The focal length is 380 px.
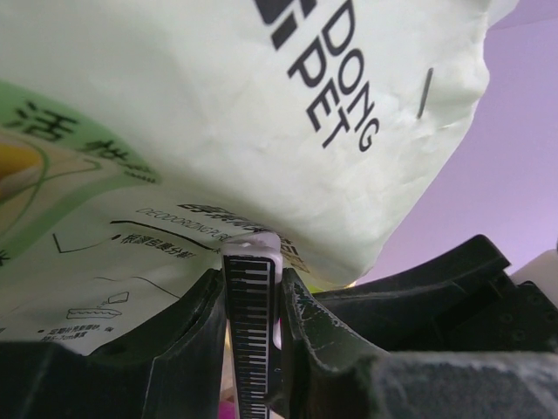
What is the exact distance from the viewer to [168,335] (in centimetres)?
8.0

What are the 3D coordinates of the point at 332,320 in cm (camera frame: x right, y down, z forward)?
(1.3, 2.7, 9.1)

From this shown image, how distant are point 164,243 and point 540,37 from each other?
2.676 feet

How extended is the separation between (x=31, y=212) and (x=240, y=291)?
0.070 metres

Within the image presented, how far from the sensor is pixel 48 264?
10.1 centimetres

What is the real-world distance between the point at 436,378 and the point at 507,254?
2.296ft

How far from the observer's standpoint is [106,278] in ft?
0.413

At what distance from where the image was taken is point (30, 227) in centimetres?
8.4

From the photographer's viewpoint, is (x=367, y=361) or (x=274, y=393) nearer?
(x=367, y=361)

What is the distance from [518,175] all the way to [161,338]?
718mm

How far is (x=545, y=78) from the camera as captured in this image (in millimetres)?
660

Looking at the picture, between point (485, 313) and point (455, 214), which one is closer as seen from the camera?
point (485, 313)

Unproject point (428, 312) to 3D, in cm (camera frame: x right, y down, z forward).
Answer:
(7.6, 5.3, 19.1)

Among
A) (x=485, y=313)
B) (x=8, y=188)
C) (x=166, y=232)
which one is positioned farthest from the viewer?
(x=485, y=313)

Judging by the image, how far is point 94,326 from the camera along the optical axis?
5.55 inches

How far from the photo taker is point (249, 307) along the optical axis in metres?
0.134

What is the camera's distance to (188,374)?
0.242 feet

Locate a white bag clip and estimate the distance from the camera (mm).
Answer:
[251,324], 139 mm
